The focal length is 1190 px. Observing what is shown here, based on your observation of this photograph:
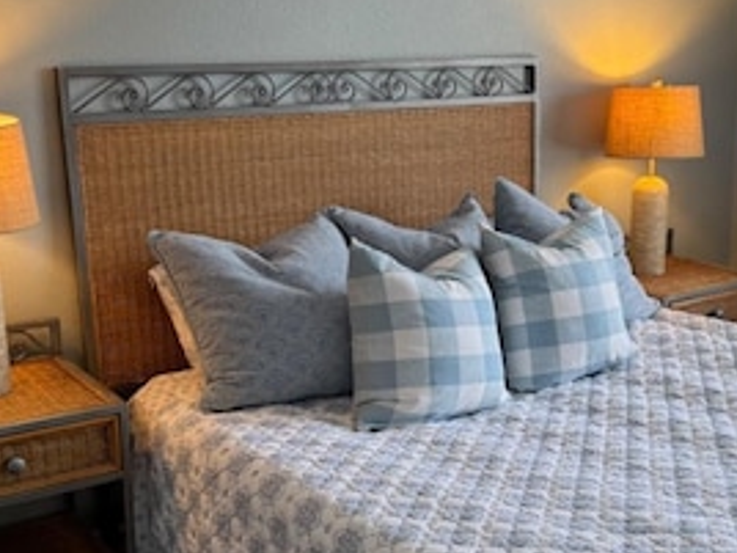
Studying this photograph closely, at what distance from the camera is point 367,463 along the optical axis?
8.28 ft

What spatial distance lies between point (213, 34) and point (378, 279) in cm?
92

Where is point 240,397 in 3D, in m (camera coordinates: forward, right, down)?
(2.89, -0.30, 0.29)

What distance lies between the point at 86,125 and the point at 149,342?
0.60m

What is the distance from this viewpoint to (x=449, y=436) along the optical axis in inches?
106

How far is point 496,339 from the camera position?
2.93 metres

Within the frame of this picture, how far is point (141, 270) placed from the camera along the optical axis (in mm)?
3289

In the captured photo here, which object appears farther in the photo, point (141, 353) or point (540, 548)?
point (141, 353)

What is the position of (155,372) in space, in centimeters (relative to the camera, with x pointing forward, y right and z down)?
(336, -57, 27)

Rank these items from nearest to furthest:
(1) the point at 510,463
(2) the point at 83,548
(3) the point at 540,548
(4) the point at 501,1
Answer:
1. (3) the point at 540,548
2. (1) the point at 510,463
3. (2) the point at 83,548
4. (4) the point at 501,1

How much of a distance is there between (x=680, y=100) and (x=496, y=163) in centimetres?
67

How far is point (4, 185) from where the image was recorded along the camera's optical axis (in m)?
2.73

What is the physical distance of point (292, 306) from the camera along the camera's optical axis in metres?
2.96

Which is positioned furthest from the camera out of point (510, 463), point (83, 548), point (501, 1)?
point (501, 1)

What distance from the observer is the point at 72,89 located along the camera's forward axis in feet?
10.3

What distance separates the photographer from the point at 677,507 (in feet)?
7.40

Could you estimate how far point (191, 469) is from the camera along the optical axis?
276 centimetres

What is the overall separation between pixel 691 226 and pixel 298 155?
5.78 ft

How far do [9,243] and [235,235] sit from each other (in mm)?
587

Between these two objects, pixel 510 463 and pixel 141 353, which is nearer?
pixel 510 463

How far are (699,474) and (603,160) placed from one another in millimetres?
1968

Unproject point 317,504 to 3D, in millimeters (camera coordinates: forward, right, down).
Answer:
(2349, -97, 448)

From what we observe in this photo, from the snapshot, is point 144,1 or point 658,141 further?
point 658,141
